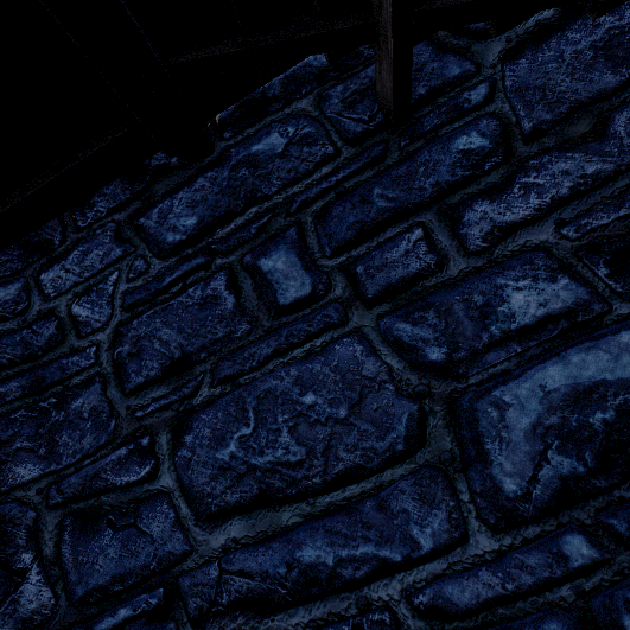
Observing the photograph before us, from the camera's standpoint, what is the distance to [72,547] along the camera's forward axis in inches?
72.2

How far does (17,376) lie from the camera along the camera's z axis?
7.15 feet

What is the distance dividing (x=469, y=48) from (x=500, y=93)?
354 millimetres

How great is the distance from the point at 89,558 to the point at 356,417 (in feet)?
5.11

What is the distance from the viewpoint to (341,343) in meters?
1.88

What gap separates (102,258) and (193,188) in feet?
2.41

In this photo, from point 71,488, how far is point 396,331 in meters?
1.93

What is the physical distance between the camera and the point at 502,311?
178 centimetres

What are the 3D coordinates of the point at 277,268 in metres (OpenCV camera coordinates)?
(-0.21, -0.25, 2.08)

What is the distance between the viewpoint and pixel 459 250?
6.24 feet

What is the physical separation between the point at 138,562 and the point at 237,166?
2.24m

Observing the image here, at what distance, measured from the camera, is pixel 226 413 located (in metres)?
1.89

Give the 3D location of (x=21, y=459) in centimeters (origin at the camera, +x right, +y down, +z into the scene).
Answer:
(-165, 81, 198)

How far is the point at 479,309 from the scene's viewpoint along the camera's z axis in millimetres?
1800

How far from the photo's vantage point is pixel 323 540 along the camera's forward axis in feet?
5.33

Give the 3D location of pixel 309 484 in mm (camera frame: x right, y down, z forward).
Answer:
(-31, 787, 1707)

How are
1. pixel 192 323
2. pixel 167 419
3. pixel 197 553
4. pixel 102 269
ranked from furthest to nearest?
pixel 102 269 > pixel 192 323 > pixel 167 419 > pixel 197 553

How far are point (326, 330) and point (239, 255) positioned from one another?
2.24 ft

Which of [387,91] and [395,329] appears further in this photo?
[387,91]

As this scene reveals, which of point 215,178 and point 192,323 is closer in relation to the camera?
point 192,323

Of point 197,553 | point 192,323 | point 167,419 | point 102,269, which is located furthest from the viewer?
point 102,269

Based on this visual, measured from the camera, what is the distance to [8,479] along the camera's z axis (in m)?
1.93
